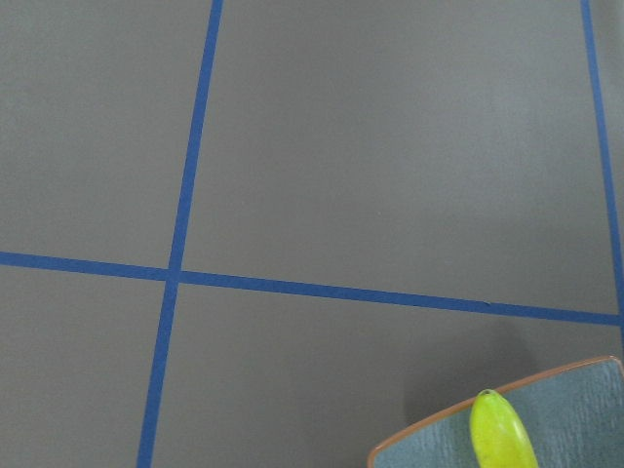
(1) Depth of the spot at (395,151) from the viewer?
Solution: Maybe 425 millimetres.
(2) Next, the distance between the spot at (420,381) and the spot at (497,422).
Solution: Just about 88 millimetres.
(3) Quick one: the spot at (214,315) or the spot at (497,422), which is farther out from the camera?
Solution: I think the spot at (214,315).
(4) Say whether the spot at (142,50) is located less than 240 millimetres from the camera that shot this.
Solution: no
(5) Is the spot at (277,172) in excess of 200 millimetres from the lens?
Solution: yes
